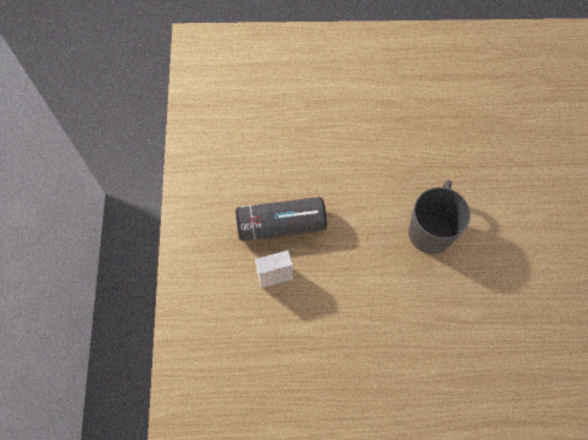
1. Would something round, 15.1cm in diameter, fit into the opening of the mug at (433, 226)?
No.
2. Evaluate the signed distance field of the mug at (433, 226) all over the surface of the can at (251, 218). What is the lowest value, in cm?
12.6cm.
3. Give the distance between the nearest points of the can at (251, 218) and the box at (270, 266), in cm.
4.1cm.
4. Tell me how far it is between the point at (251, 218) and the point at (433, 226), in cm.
28.7cm.
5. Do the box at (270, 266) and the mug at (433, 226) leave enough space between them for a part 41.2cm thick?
No.
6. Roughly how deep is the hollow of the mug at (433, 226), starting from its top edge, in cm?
7.7cm.
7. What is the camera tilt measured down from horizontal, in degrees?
66 degrees.
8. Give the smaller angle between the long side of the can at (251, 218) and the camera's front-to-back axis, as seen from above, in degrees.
81 degrees.
